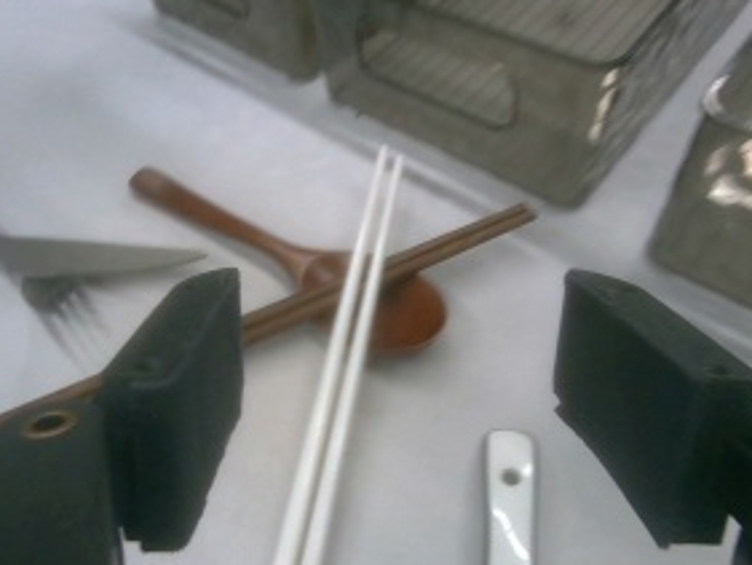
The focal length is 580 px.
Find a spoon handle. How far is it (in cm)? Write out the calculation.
Pixel: (509, 510)
Edges: (488, 510), (533, 510)
Apparent size = 533 − 488 = 45 px
True size ≈ 1.4 cm
Distance = focal length × true size / apparent size = 580 × 1.4 / 45 = 18.0 cm
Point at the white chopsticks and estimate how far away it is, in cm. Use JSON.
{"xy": [343, 360], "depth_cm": 22.9}
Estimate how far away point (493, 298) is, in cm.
23.8
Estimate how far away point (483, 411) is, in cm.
21.1
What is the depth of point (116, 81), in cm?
36.1
